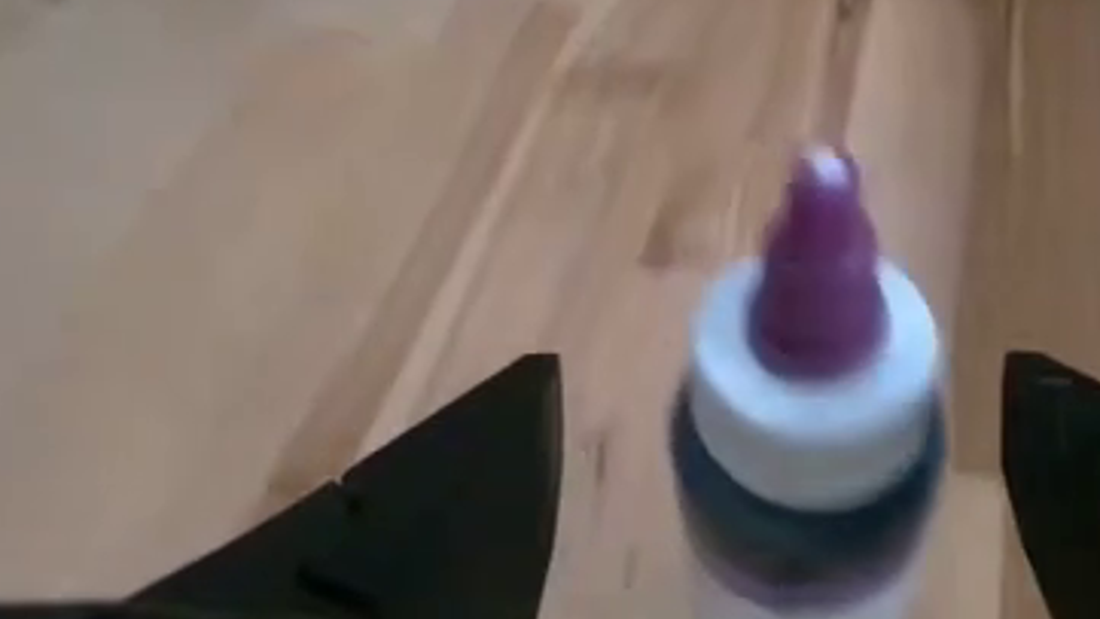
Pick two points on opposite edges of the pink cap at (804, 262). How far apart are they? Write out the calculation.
Physical size: about 1.1 cm
Endpoints: (763, 262), (876, 262)
Apparent size = 876 - 763 = 113 px
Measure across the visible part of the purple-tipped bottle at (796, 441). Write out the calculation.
Physical size: about 3.2 cm
Endpoints: (674, 413), (941, 475)
Apparent size = sqrt((941 - 674)^2 + (475 - 413)^2) = 274 px
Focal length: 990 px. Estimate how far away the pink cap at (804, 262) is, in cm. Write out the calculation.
Distance from the camera = focal length * physical size / apparent size = 990 * 1.1 / 113 = 9.6 cm
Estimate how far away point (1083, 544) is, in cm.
8.6
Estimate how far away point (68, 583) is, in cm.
19.0
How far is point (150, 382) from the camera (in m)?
0.220
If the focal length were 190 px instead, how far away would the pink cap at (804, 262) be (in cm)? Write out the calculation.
Distance from the camera = focal length * physical size / apparent size = 190 * 1.1 / 113 = 1.8 cm
